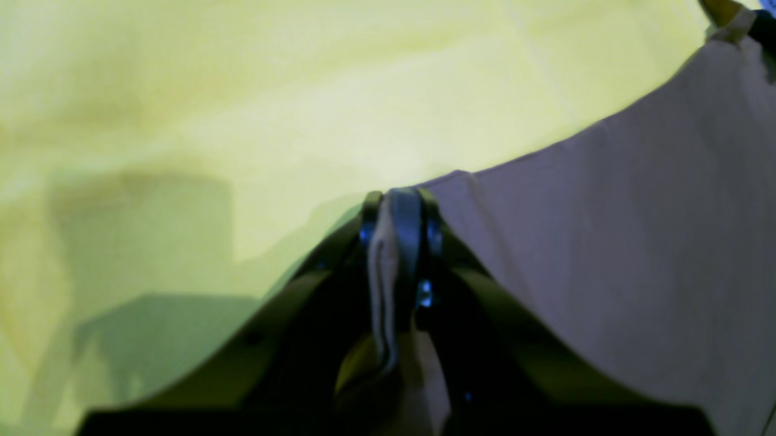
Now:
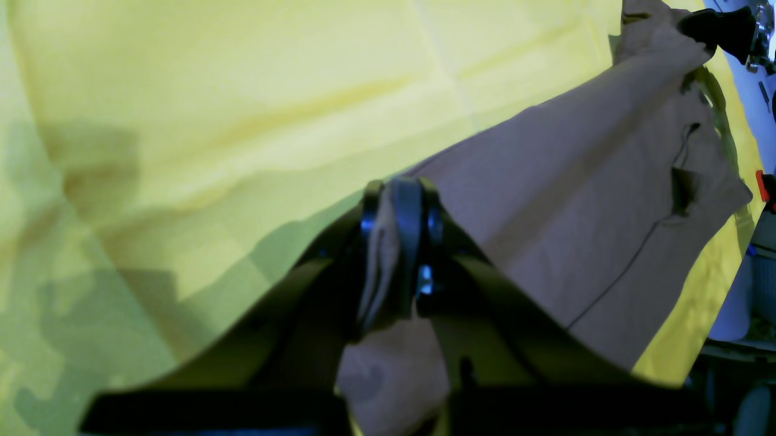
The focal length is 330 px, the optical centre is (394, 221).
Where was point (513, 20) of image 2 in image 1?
out of view
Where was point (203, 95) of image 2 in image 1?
out of view
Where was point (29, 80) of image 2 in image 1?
out of view
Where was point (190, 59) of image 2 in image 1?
out of view
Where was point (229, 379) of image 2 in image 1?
on the gripper
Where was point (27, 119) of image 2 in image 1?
out of view
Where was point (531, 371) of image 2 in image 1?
on the gripper
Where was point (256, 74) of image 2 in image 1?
out of view
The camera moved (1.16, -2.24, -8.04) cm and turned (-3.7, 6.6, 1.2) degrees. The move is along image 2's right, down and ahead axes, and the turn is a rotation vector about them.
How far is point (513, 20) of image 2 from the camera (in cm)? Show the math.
Same point in image 1: out of view, so can't triangulate
Estimated depth ≈ 26.2 cm
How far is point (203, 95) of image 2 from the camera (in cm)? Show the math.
Same point in image 1: out of view, so can't triangulate
Estimated depth ≈ 15.3 cm
